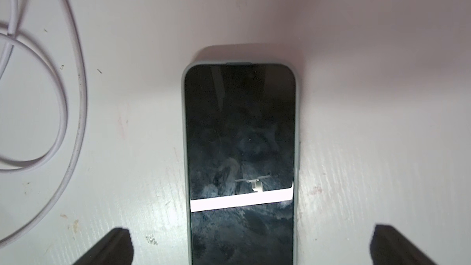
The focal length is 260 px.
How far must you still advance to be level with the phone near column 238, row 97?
85 mm

